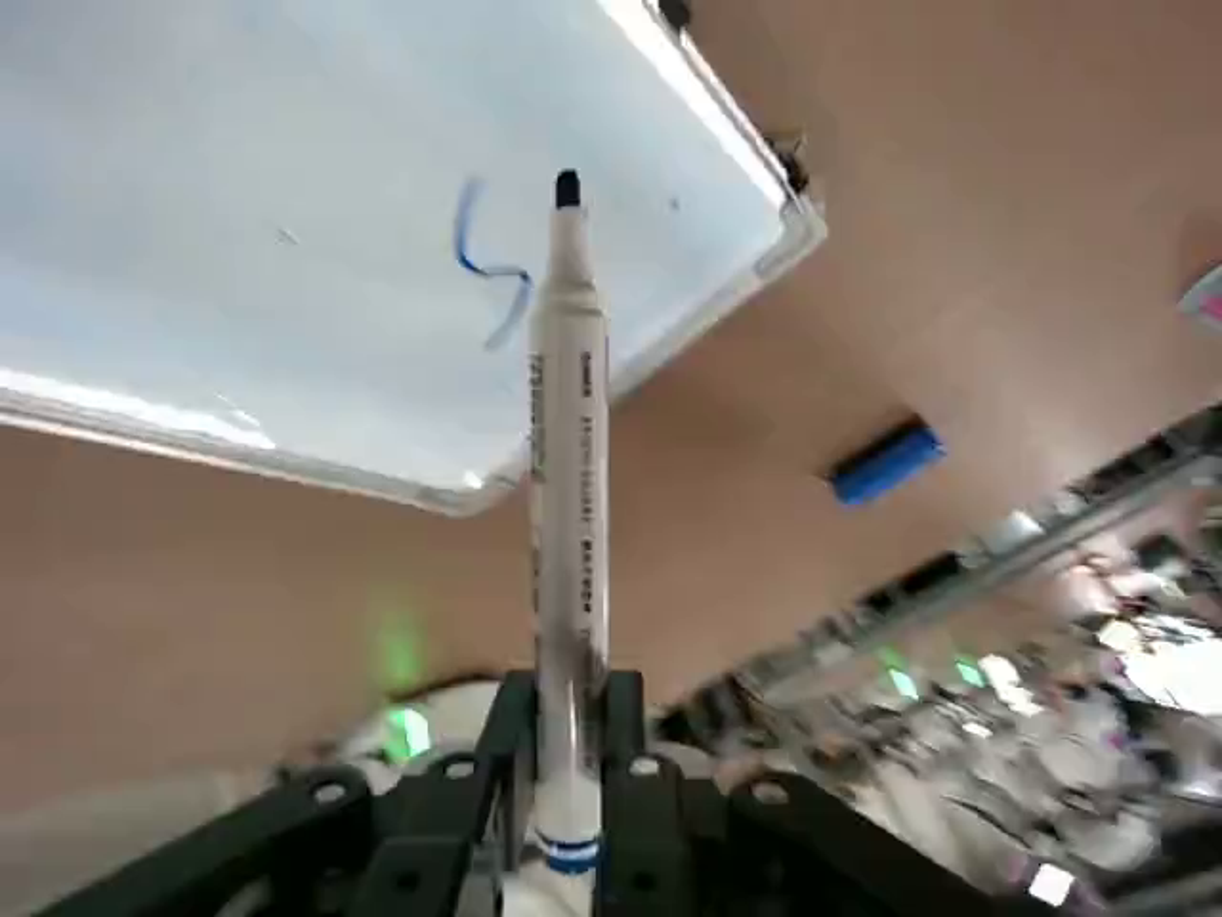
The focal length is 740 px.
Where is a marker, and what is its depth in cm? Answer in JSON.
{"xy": [573, 495], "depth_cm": 13.8}
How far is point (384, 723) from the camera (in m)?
0.811
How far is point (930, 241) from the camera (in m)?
0.477
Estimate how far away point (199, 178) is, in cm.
26.4
